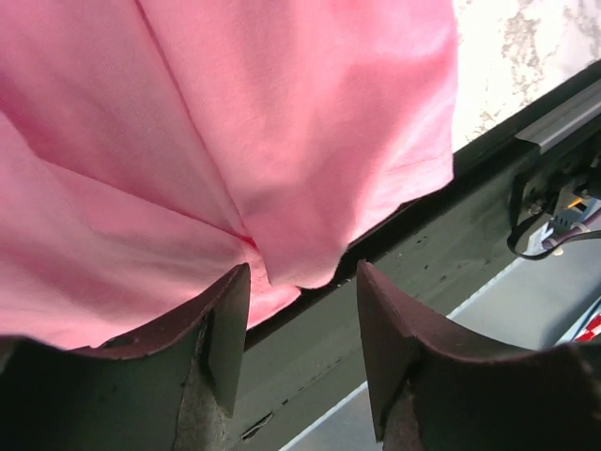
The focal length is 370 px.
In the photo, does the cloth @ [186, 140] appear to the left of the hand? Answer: yep
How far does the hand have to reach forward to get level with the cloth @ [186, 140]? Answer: 0.019 m
